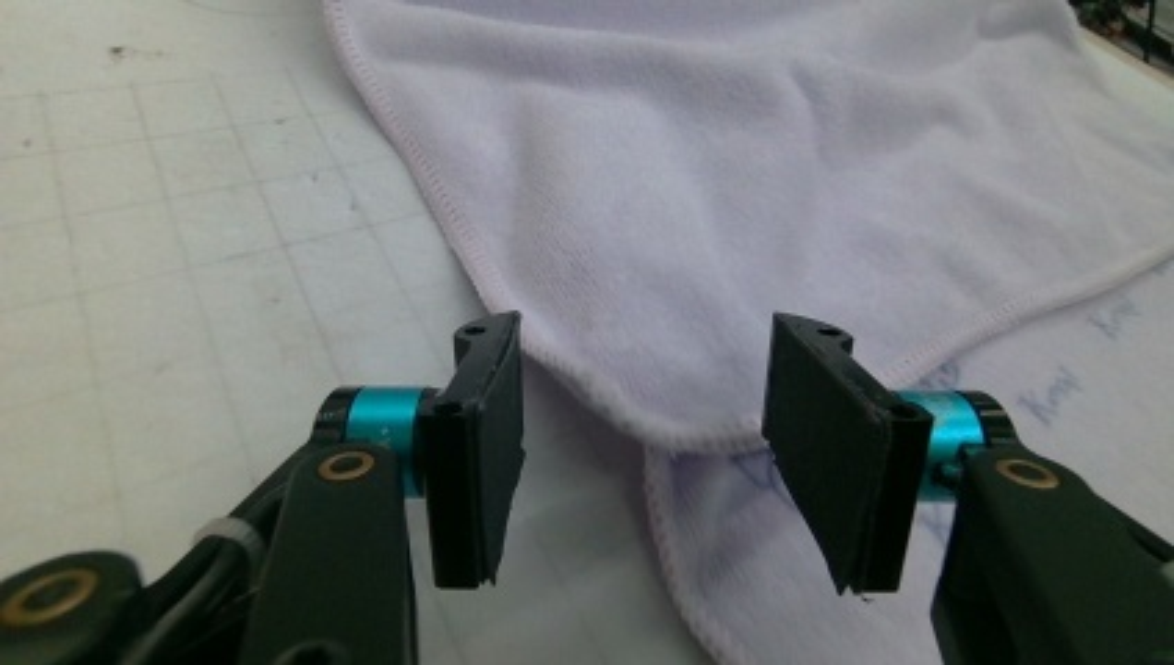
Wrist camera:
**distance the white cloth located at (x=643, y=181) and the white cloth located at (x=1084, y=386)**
Approximately 140 millimeters.

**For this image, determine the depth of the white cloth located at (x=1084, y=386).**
Approximately 171 millimeters.

